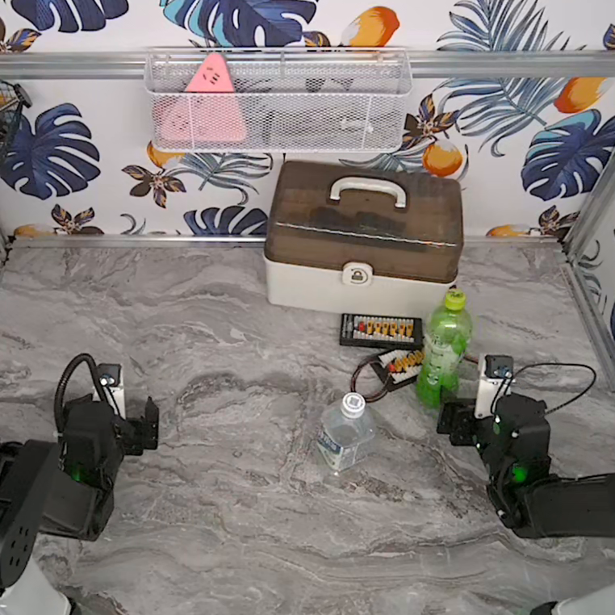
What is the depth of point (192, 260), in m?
1.210
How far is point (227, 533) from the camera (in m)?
0.870
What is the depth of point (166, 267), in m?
1.201
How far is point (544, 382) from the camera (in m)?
1.035
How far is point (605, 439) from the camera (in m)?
0.964
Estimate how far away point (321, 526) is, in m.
0.875
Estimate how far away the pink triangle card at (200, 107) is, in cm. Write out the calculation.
Endpoints: (196, 67), (204, 147)
True span ≈ 11.5 cm
Span in pixels = sqrt((204 - 196)^2 + (147 - 67)^2) = 80 px
Focal length ≈ 600 px
Depth = focal length * true span / span in pixels = 600 * 11.5 / 80 = 86.2 cm
